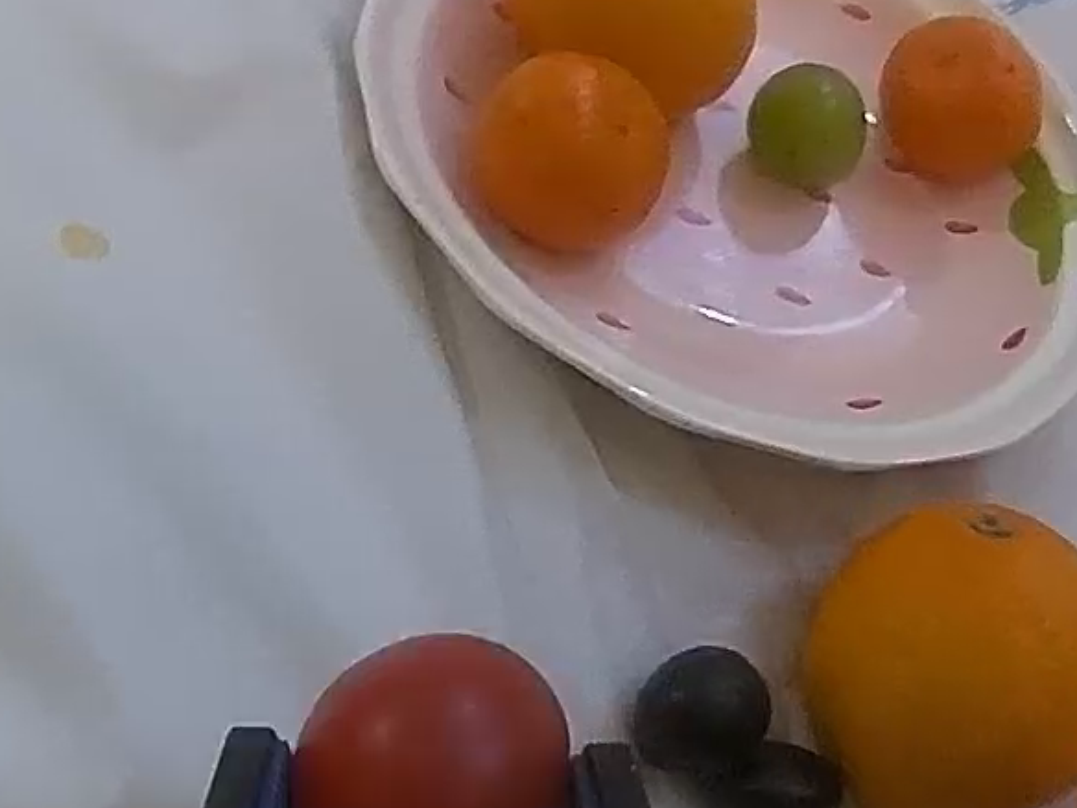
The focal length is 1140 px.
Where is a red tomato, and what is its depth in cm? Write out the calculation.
Pixel: (432, 762)
Opposite edges: (294, 772), (568, 772)
Span in the image = 568 - 294 = 274 px
True span ~ 2.8 cm
Distance = focal length * true span / span in the image = 1140 * 2.8 / 274 = 11.6 cm
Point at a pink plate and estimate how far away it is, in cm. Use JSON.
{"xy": [882, 320], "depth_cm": 25.7}
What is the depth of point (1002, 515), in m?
0.190
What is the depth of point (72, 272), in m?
0.208
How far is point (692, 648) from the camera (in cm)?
20.1
